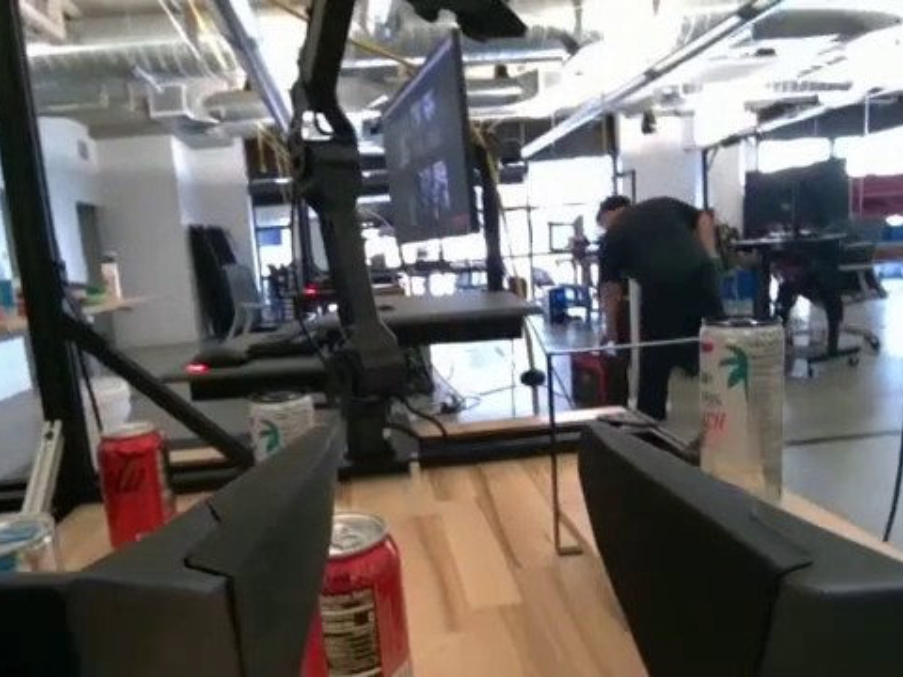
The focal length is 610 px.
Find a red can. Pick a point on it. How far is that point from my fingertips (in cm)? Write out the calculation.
Where the fingertips would meet: at (466, 446), depth ≈ 10.9 cm
Red can: at (134, 450), depth ≈ 56.7 cm
Forward = object depth - fingertip depth = 56.7 - 10.9 = 45.8 cm
Right of the fingertips ≈ -26.4 cm
Down from the fingertips ≈ 8.2 cm
Straight-line distance = sqrt(forward^2 + right^2 + down^2) = sqrt(45.8^2 + (-26.4)^2 + 8.2^2) = 53.5 cm
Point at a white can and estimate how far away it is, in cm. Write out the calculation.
Position in the image: (740, 341)
Edges: (702, 409), (783, 409)
Span in the image = 783 - 702 = 81 px
Actual span ≈ 5.8 cm
Depth = focal length * actual span / span in the image = 610 * 5.8 / 81 = 43.7 cm
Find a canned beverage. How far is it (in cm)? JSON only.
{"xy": [8, 544], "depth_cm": 33.7}
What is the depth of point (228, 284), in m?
4.227
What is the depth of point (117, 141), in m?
5.166
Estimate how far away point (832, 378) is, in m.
4.050
